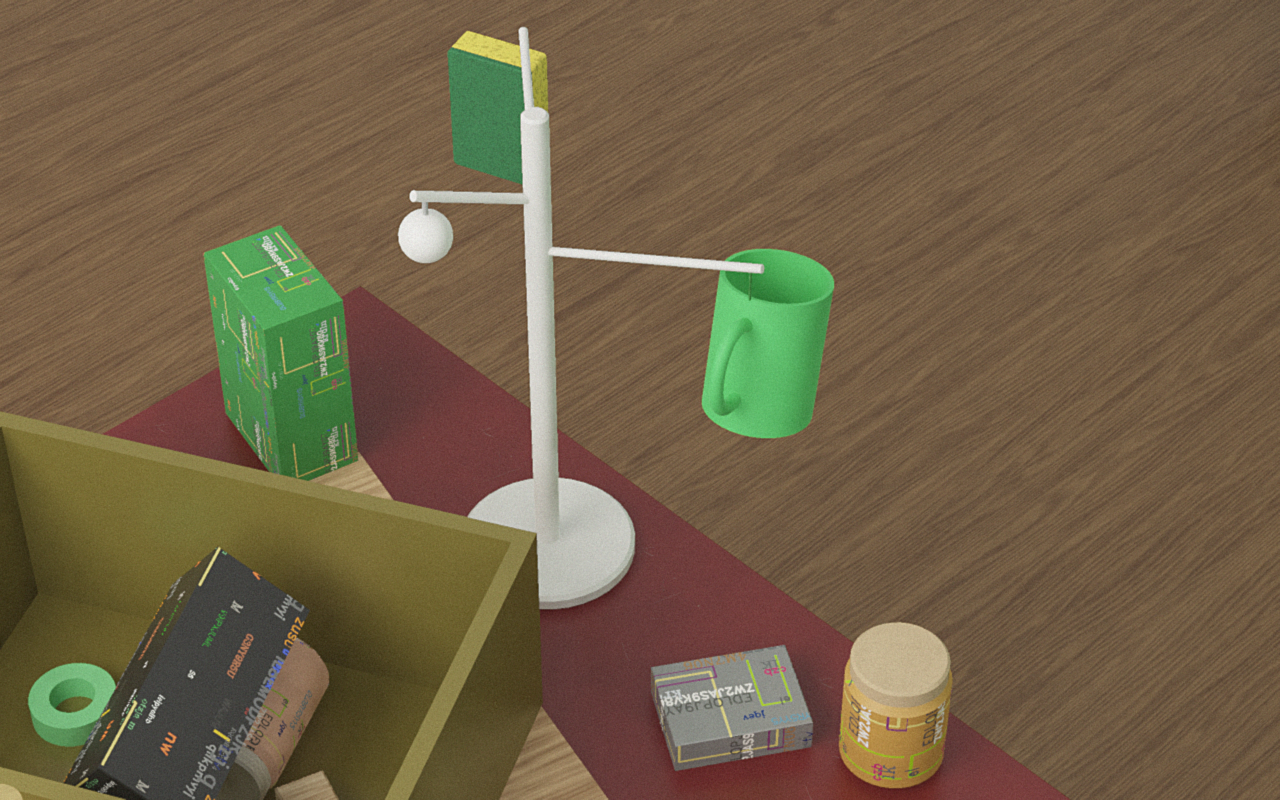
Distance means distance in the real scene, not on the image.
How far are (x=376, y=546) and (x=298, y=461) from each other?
24.3 centimetres

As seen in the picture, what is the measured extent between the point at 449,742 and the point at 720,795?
24.2 centimetres

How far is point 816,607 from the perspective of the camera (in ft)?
9.85

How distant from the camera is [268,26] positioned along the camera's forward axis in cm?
386.7

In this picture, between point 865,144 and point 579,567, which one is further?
point 865,144

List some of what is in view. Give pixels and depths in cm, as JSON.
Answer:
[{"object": "mug", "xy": [767, 344], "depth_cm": 173.0}]

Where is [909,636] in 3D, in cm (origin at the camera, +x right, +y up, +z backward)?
(18.2, -15.9, -176.9)

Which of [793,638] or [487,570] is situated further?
[793,638]

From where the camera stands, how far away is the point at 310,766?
5.922 ft

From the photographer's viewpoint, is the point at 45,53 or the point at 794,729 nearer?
the point at 794,729

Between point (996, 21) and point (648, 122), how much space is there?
574 millimetres

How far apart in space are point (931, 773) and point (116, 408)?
1700 millimetres

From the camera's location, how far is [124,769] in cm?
161.7

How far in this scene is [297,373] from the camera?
6.376 feet

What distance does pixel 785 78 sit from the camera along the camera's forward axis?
3.77 m

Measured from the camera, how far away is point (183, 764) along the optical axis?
1642 millimetres

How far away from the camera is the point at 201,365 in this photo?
3.31 meters

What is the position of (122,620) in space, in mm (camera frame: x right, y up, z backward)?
(-376, -160, -1906)
